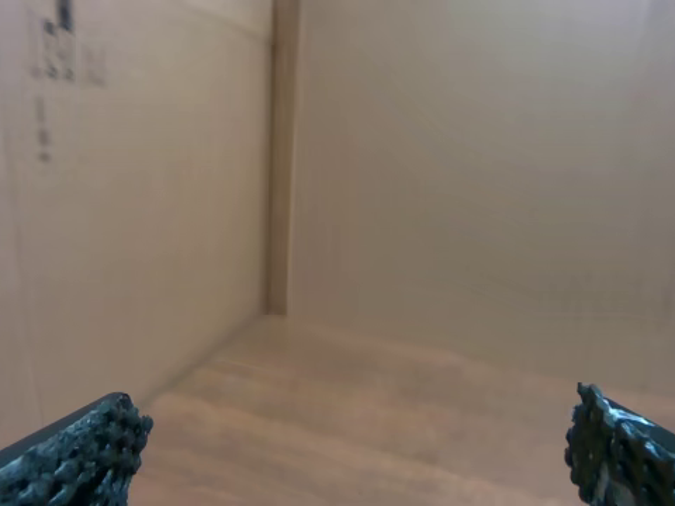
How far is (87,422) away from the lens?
82 mm

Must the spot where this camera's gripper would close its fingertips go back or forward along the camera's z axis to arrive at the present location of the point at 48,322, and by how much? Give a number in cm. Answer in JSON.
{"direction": "forward", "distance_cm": 52.7}

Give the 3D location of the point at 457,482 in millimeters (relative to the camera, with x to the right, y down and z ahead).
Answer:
(178, 340, 663)

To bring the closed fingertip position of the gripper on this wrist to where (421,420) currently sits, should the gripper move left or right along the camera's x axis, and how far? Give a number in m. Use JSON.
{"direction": "right", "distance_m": 0.145}

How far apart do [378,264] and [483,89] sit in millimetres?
435

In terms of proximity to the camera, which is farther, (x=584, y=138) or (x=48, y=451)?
(x=584, y=138)

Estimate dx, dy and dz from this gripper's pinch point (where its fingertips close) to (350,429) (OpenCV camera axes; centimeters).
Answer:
(2.0, 26.6, 68.0)

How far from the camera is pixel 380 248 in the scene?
1049 mm

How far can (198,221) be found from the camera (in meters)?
0.904

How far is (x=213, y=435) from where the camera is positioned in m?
0.752

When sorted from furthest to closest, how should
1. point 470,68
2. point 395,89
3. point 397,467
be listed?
point 395,89 > point 470,68 > point 397,467

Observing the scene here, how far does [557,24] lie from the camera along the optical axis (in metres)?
0.812

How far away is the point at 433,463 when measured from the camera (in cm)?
70.3

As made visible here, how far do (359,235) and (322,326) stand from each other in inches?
10.06

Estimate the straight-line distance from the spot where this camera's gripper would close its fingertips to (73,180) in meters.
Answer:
0.649

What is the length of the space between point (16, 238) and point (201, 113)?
406 millimetres

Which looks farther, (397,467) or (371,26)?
(371,26)

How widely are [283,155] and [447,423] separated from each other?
686mm

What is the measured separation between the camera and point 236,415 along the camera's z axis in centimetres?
80.1

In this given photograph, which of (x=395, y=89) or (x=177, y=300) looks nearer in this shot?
(x=177, y=300)

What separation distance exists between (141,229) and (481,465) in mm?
661

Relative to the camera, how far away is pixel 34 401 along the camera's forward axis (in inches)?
24.46

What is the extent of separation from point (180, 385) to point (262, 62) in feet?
2.344

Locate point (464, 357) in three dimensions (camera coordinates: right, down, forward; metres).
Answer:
(0.289, 0.237, 1.021)

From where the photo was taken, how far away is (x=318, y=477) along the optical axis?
0.670 m

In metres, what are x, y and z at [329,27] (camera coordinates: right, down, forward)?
(-0.015, -0.480, 0.972)

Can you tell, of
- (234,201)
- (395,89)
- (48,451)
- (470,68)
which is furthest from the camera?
(234,201)
